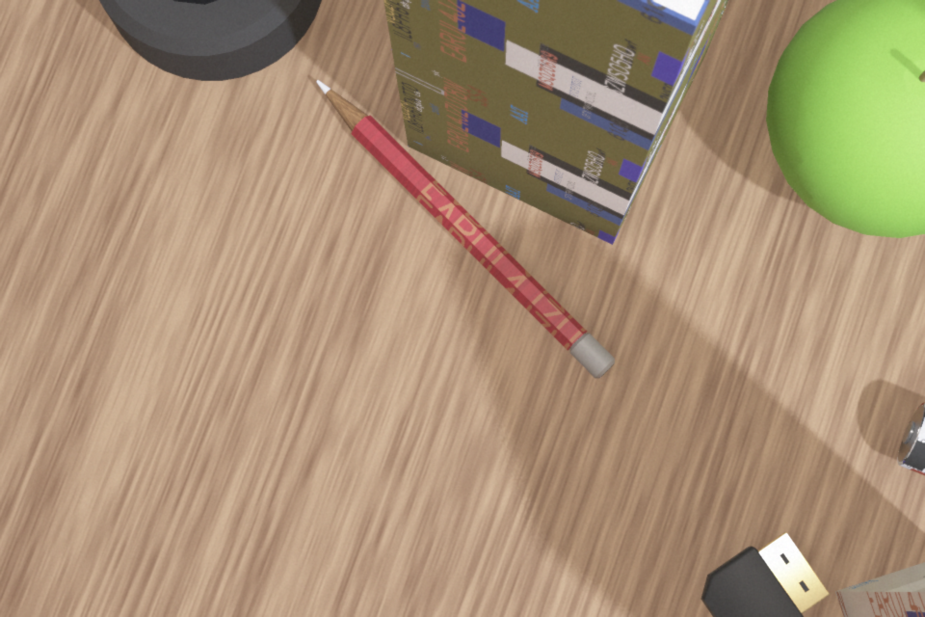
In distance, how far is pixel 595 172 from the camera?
48.1 centimetres

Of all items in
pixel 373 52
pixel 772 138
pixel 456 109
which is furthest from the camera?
pixel 373 52

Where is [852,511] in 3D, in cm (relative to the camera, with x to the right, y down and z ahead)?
(12.2, 6.3, 54.4)

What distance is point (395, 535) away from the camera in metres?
0.544

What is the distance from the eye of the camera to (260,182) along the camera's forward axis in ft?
1.846

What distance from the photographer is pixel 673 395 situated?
1.805 feet

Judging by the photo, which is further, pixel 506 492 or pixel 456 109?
pixel 506 492

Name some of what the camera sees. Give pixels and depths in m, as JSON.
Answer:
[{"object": "plug", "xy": [764, 583], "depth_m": 0.530}]

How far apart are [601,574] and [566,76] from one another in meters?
0.190

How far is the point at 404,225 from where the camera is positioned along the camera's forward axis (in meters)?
0.560

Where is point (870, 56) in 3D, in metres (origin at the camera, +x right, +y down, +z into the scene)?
(0.116, -0.072, 0.497)

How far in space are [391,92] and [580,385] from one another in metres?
0.113

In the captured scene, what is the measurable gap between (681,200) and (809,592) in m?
0.130

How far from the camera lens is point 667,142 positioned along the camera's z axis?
1.848 feet

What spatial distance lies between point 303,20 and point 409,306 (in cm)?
9.7

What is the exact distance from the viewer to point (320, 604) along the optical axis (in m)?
0.541

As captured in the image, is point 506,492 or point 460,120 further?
point 506,492

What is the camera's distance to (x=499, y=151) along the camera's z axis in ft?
1.679
